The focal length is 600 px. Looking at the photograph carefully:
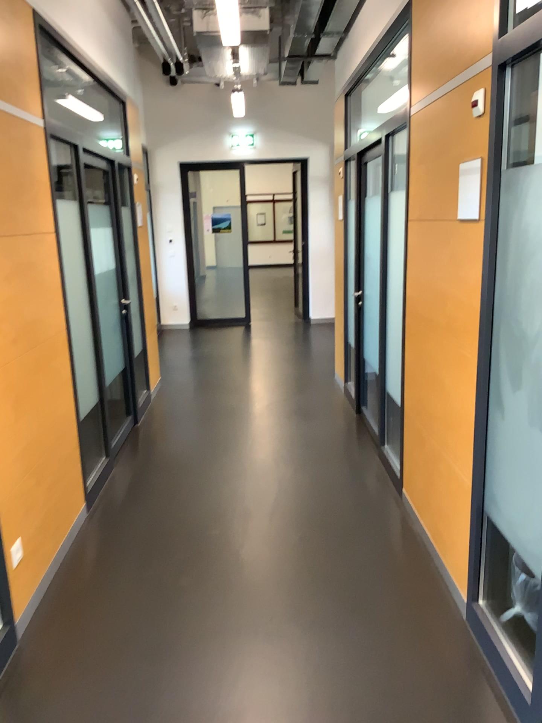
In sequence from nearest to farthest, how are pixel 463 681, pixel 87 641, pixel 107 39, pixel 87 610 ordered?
pixel 463 681 → pixel 87 641 → pixel 87 610 → pixel 107 39

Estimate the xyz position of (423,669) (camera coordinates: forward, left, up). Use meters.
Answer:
(2.18, -0.56, -1.14)

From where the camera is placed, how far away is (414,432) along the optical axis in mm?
3086

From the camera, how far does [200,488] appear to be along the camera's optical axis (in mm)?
3703

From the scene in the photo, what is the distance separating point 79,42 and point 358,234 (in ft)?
7.79

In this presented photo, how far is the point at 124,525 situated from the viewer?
10.8 ft

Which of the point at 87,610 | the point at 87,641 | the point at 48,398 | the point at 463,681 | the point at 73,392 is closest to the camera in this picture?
the point at 463,681

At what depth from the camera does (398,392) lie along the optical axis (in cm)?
344

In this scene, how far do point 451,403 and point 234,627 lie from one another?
4.15 feet

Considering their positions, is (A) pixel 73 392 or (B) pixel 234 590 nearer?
(B) pixel 234 590

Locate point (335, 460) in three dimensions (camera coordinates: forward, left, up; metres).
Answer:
(4.05, -0.45, -0.72)

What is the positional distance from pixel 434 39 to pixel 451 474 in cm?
183

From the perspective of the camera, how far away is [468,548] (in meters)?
2.38

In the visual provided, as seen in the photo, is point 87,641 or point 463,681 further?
point 87,641

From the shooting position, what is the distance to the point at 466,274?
7.48ft

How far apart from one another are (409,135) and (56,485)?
2425mm

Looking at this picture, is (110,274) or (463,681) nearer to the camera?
(463,681)

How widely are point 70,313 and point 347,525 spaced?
187 centimetres

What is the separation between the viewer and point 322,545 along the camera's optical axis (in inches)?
119

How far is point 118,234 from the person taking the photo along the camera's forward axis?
186 inches

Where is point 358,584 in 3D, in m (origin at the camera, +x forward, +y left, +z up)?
(2.68, -0.40, -1.03)

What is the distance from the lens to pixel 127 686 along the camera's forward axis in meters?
2.14

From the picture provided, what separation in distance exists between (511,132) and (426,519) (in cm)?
179
